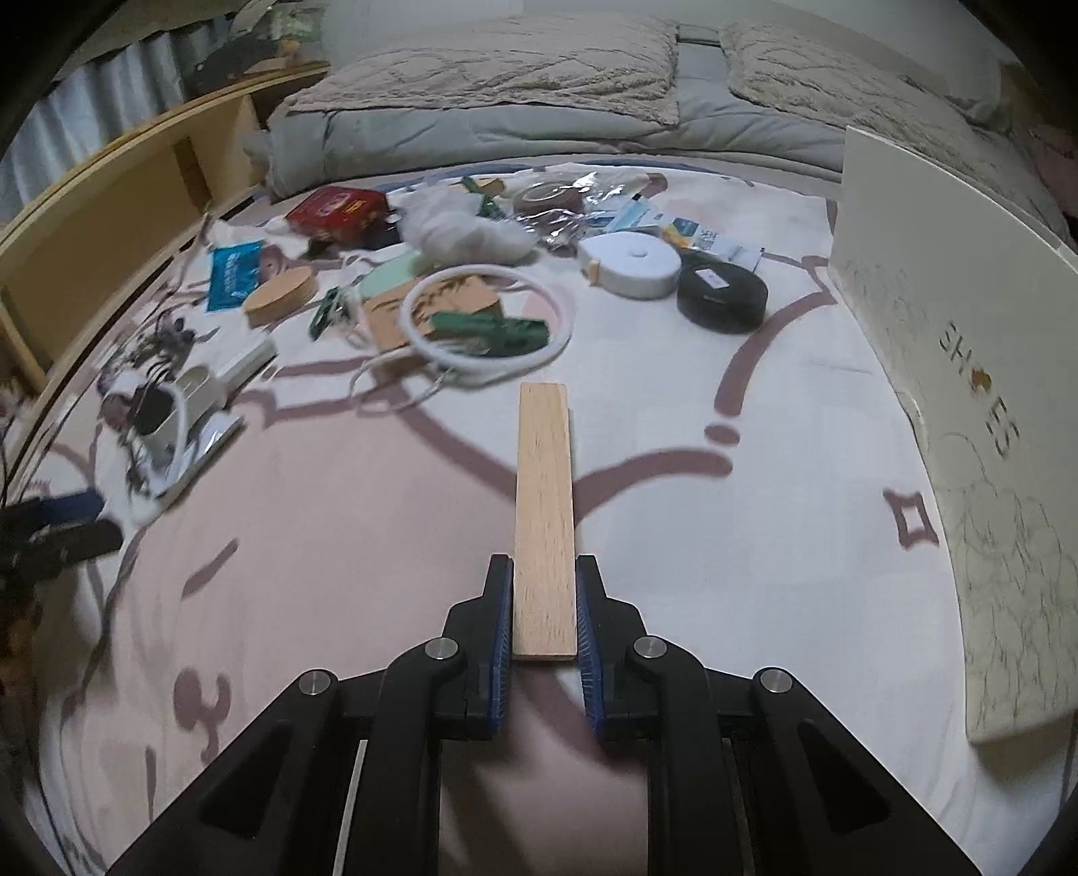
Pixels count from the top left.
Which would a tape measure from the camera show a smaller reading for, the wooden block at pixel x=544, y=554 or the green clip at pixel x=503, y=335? the wooden block
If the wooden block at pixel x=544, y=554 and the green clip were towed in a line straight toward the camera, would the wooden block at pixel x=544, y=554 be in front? yes
